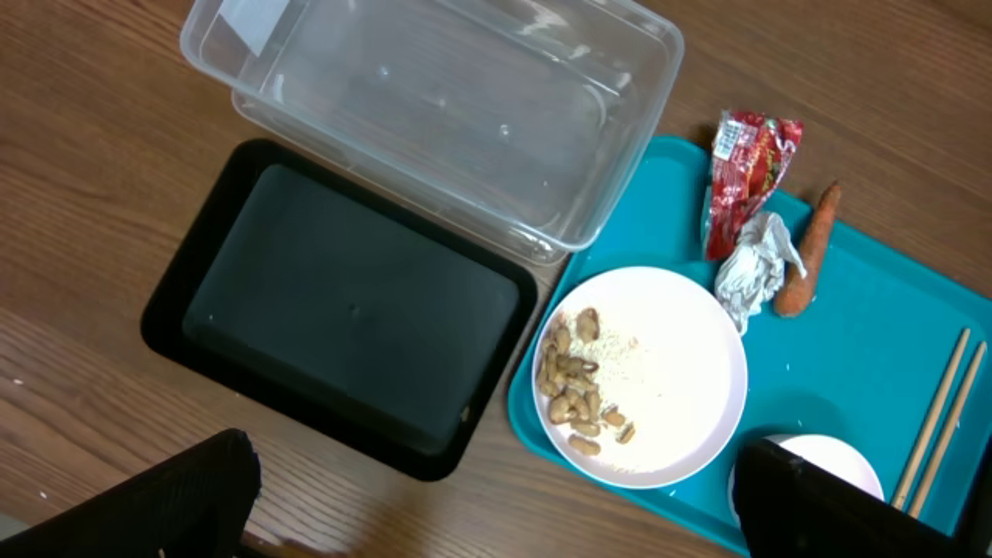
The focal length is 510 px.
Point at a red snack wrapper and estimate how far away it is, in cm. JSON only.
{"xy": [755, 141], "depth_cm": 42.5}
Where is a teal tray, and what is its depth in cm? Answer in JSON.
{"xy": [845, 363], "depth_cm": 46.0}
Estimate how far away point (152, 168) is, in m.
0.427
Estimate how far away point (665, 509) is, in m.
0.433
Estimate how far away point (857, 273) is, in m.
0.467
